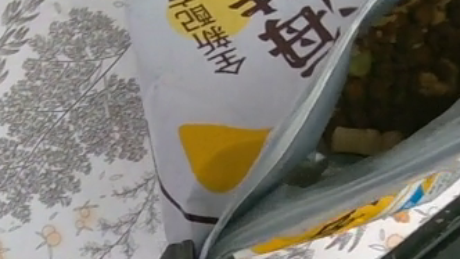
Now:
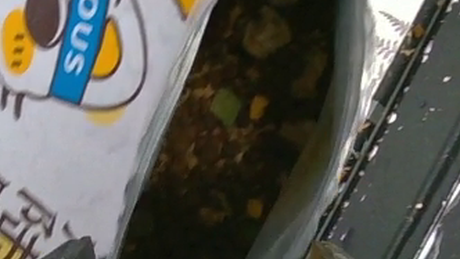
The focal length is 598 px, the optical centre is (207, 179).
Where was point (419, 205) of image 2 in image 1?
out of view
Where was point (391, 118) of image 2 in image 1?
out of view
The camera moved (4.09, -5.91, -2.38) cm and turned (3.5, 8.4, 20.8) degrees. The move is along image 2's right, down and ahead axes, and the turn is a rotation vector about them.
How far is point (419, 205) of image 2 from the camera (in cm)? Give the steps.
Match in image 1: out of view, so can't triangulate
Depth by eye ≈ 39.6 cm
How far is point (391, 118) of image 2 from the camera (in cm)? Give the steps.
Match in image 1: out of view, so can't triangulate
Depth by eye ≈ 39.3 cm
